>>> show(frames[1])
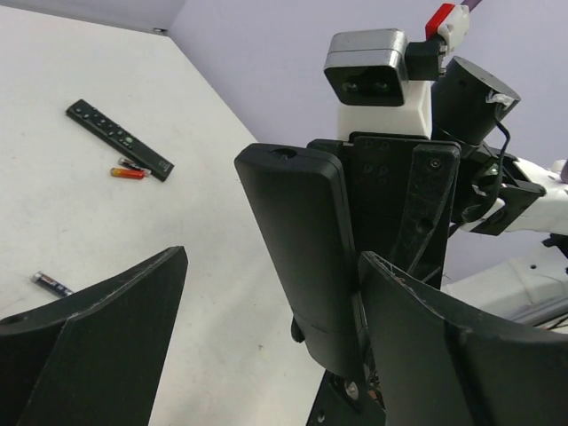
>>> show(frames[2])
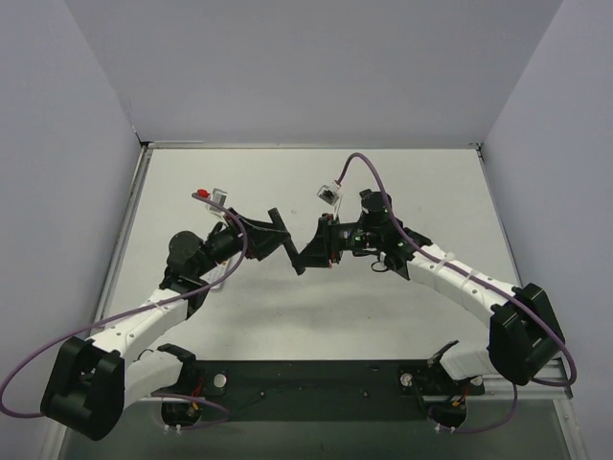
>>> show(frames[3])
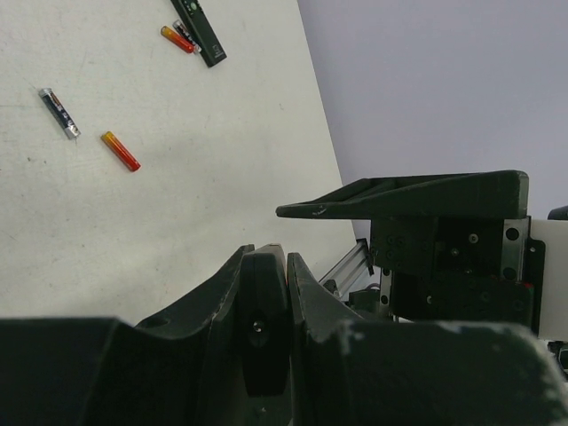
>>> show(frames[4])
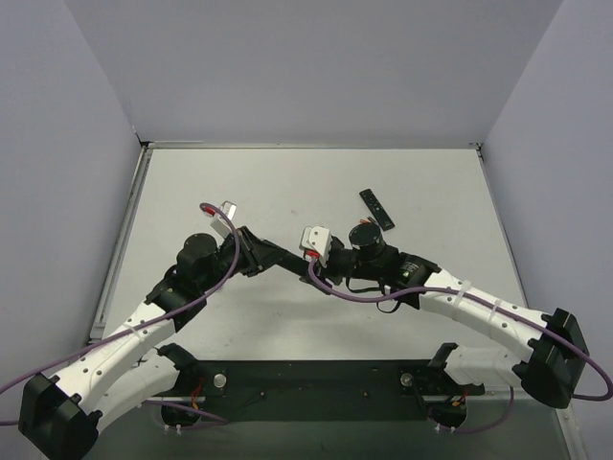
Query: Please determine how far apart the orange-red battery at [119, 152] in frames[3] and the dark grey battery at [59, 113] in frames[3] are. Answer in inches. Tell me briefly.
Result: Roughly 2.3 inches in a straight line.
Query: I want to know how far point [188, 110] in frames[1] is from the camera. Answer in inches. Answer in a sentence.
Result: It's roughly 26.7 inches from the lens.
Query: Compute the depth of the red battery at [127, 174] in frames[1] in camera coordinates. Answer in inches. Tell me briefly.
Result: Somewhere near 18.0 inches.
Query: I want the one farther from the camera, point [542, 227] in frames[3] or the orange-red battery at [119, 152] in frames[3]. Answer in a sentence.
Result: The farther one is the orange-red battery at [119, 152] in frames[3].
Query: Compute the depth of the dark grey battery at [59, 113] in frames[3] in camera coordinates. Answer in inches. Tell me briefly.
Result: 11.4 inches from the camera.
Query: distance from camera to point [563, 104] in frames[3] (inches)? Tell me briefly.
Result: Roughly 23.0 inches from the viewpoint.
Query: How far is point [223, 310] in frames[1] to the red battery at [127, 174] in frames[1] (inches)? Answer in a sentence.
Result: That's roughly 8.6 inches.
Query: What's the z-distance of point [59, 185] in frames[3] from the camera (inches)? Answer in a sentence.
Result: The camera is 11.4 inches from point [59, 185] in frames[3].
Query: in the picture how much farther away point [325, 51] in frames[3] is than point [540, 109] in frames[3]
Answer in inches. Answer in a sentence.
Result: It's 6.4 inches farther away.
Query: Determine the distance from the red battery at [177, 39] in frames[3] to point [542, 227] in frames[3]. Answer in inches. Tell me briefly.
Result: Estimated: 16.3 inches.
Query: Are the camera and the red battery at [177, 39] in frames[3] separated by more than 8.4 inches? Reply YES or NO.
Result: YES
